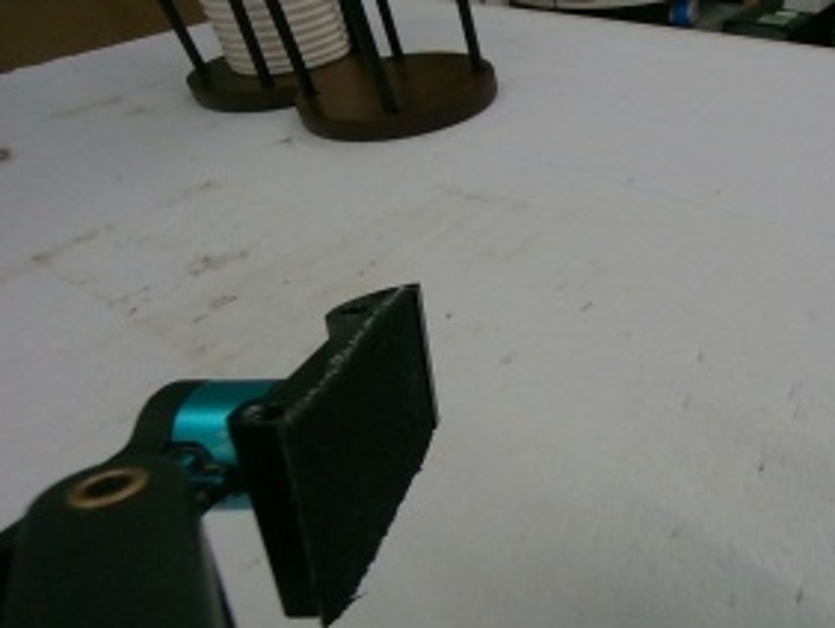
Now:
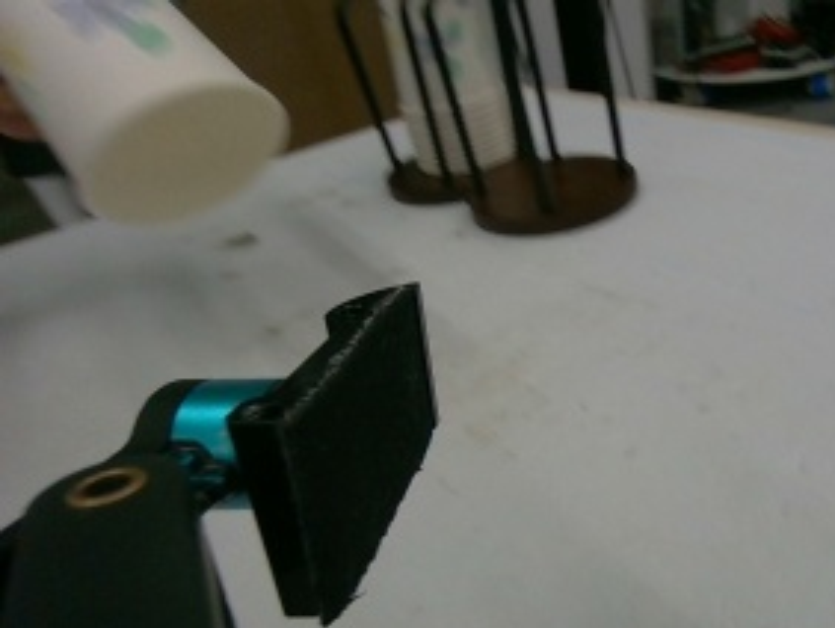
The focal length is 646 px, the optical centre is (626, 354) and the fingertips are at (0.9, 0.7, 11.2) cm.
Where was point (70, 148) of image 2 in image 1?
out of view
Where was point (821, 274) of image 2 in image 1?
[705, 166]
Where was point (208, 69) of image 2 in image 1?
out of view
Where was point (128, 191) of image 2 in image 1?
out of view
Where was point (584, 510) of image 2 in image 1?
[460, 426]
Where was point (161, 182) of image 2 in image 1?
out of view
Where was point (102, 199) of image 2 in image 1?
out of view
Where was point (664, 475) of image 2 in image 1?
[549, 379]
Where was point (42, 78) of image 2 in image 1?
out of view
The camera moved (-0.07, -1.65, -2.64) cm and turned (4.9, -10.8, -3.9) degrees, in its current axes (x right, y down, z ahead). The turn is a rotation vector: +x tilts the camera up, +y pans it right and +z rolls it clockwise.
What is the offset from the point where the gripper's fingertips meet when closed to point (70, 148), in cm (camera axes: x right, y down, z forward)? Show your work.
Same point in image 1: out of view, so can't triangulate
Depth ~ 19.8 cm
Right of the camera ~ -17.2 cm
Down from the camera ~ -6.4 cm
Offset = (right, down, depth) - fingertips = (-17.2, -6.4, 19.8) - (0.9, 0.7, 11.2) = (-18.1, -7.1, 8.6) cm
Between the fingers? no
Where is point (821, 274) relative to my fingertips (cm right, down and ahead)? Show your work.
Same point in image 1: (705, 166)
Lens distortion: small
With the camera's turn undone = (705, 166) rotated by (-4.9, 10.8, 3.9) degrees = (841, 228)
Disparity in y = 228 - 274 = -46 px
Pixels from centre = 228 - 354 = -126 px
Depth = (focal length * move down - pixels from centre * move ahead) / disparity = (646 * (-1.65) - (-126) * (-2.64)) / (-46) = (-1065.9 - 332.64) / (-46) = -1398.54 / (-46) = 30.4 cm
Right of the camera = (x - centre x) * depth / focal length = (821 - 626) * 30.4 / 646 = 9.2 cm
Down from the camera = (y - centre y) * depth / focal length = (274 - 354) * 30.4 / 646 = -3.8 cm
Offset = (right, down, depth) - fingertips = (9.2, -3.8, 30.4) - (0.9, 0.7, 11.2) = (8.3, -4.5, 19.2) cm
Between the fingers? no
